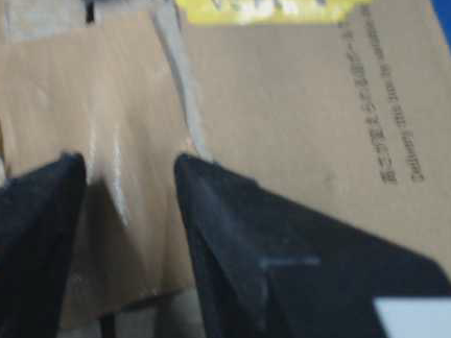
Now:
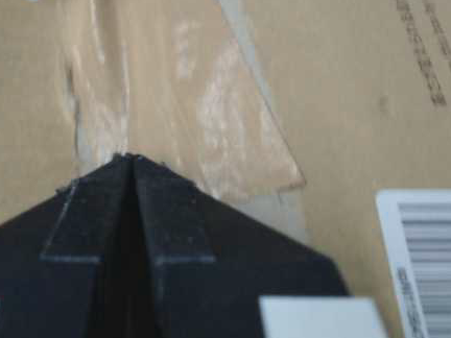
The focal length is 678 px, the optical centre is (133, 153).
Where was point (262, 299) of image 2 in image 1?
on the gripper
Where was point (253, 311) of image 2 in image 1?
on the gripper
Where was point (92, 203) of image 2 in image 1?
on the gripper
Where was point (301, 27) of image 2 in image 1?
[249, 90]
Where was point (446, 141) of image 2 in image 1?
[392, 220]
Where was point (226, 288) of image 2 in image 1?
on the gripper
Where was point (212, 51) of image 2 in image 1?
[153, 117]
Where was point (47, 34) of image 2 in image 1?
out of view
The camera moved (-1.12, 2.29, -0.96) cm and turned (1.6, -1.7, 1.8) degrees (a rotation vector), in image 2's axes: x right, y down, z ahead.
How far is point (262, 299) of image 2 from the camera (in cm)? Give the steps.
Match in image 1: it moves with the camera, so can't triangulate
Depth by eye ≈ 8.6 cm
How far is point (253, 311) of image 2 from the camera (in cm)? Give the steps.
Match in image 1: it moves with the camera, so can't triangulate
Depth by eye ≈ 8.3 cm
